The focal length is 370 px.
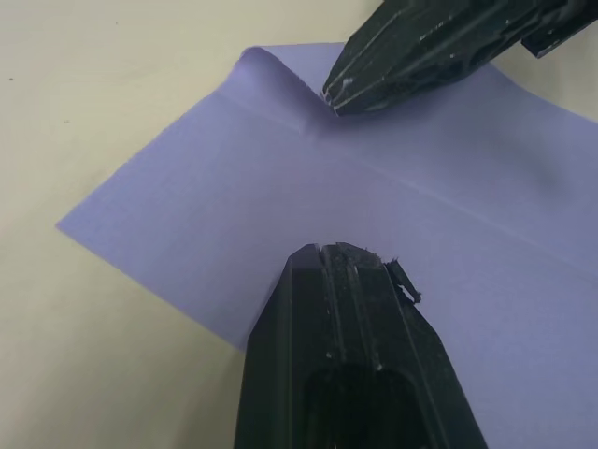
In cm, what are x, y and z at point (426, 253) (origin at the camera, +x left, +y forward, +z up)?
(-3.5, 10.1, -0.8)

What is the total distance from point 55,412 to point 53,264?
0.033m

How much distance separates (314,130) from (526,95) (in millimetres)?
88

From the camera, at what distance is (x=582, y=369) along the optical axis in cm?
8.9

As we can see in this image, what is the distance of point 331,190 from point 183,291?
0.049 m

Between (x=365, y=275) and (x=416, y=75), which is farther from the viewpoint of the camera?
(x=416, y=75)

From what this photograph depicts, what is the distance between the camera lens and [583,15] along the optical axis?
0.103 meters

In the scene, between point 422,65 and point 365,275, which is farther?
point 422,65

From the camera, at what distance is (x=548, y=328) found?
9.4cm

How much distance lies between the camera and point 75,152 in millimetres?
104

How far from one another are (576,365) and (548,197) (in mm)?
51

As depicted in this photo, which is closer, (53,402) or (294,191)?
(53,402)

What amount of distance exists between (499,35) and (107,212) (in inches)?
4.37

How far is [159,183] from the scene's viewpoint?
9.8 centimetres

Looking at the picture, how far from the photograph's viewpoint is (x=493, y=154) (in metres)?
0.120

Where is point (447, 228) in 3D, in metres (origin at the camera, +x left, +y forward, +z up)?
(-0.043, 0.106, -0.001)

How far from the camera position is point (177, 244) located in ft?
0.296

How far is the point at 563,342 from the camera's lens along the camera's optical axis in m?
0.092

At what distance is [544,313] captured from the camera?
9.6 centimetres

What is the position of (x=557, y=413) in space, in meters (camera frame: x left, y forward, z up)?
(-0.059, 0.083, -0.044)

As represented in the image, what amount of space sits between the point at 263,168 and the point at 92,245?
49 mm
